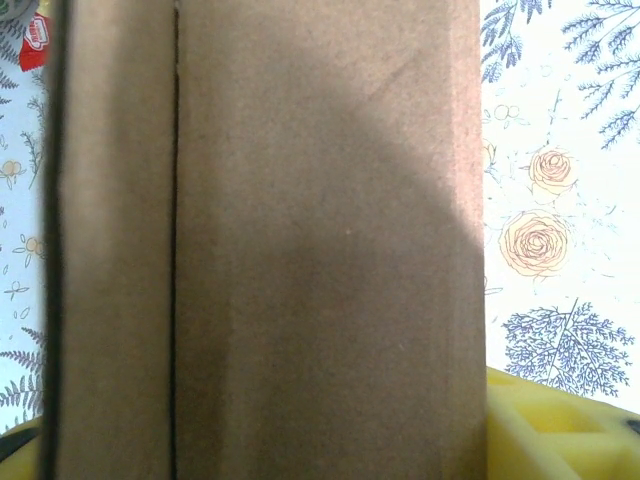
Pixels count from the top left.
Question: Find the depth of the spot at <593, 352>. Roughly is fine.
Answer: 8 in

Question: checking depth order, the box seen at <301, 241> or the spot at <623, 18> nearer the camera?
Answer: the box seen at <301, 241>

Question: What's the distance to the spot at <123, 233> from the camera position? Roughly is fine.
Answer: 2 in

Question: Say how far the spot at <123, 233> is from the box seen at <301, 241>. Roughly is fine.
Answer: 1 in

